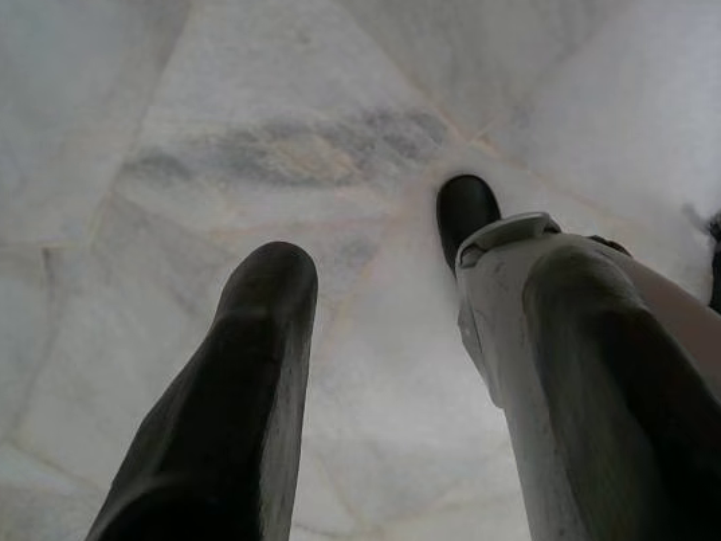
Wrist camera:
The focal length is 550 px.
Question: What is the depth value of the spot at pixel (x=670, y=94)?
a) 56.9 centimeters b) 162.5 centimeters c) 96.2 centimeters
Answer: a

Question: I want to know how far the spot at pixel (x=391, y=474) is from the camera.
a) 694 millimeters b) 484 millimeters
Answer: a

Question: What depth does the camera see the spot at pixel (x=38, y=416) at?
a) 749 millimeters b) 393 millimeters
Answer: a

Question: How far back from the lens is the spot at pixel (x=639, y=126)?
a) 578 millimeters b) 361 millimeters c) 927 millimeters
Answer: a

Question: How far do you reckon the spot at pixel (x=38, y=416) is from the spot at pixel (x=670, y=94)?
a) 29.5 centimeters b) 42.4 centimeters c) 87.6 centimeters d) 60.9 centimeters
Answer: c

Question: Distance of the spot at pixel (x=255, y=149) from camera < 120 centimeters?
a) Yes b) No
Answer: a

